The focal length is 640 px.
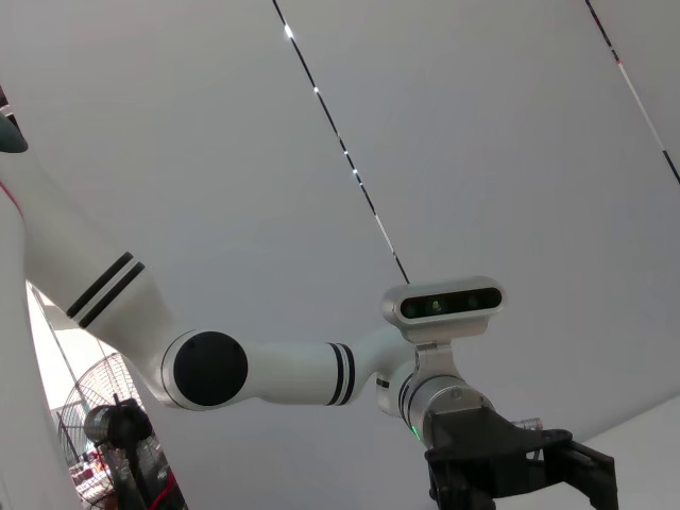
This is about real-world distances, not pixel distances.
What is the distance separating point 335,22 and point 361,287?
0.390 meters

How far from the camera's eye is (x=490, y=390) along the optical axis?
3.057ft

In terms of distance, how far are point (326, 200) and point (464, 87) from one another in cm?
26.1

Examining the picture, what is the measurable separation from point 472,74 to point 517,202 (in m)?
0.198

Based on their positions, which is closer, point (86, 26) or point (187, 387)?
point (187, 387)

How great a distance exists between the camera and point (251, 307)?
36.50 inches

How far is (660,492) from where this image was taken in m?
0.644

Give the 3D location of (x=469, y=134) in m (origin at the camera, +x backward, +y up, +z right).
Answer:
(-0.943, 0.179, 0.178)

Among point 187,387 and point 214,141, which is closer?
point 187,387

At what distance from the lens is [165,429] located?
3.040 feet

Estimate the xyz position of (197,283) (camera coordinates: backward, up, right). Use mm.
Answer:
(-926, -38, -216)

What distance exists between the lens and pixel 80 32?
3.084 ft

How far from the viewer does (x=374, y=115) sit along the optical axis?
94.5 centimetres

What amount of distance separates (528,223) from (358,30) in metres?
0.377

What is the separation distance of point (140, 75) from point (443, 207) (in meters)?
0.478

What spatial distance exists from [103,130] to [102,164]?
0.162 ft

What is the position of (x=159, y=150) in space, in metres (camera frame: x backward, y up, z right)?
(-0.931, 0.153, -0.270)

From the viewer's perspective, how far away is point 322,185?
0.934 meters

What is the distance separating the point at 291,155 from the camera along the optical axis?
3.067 ft

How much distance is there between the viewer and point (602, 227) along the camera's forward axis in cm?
93.1
